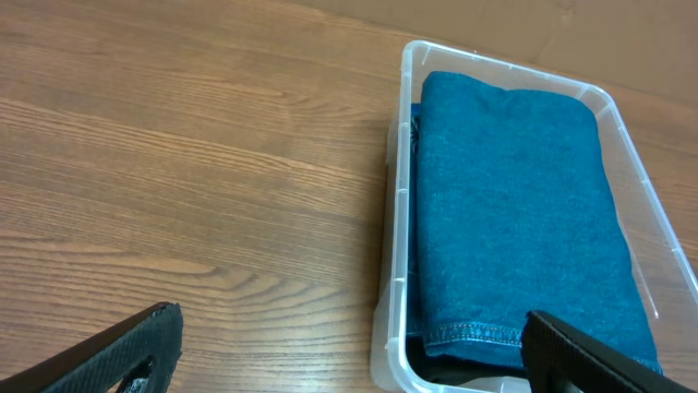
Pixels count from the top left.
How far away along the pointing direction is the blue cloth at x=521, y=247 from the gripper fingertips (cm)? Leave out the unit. 17.7
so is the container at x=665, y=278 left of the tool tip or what no
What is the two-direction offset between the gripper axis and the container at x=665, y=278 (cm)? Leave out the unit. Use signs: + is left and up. (-30.5, -14.7)
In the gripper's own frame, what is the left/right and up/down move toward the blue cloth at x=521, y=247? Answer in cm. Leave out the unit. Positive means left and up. (-14.4, -9.6)
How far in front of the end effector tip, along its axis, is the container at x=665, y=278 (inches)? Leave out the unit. 7.8
